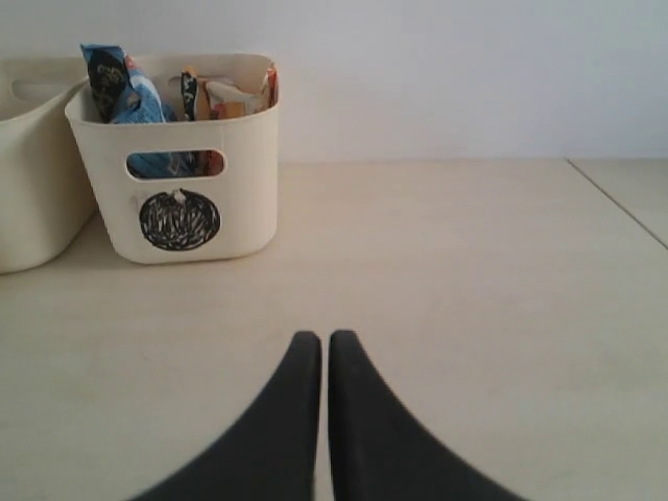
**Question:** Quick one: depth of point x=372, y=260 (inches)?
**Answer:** 19.2

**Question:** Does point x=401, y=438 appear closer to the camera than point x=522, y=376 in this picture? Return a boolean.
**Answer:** True

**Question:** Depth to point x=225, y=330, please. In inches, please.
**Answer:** 15.9

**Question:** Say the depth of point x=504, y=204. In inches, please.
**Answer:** 23.2

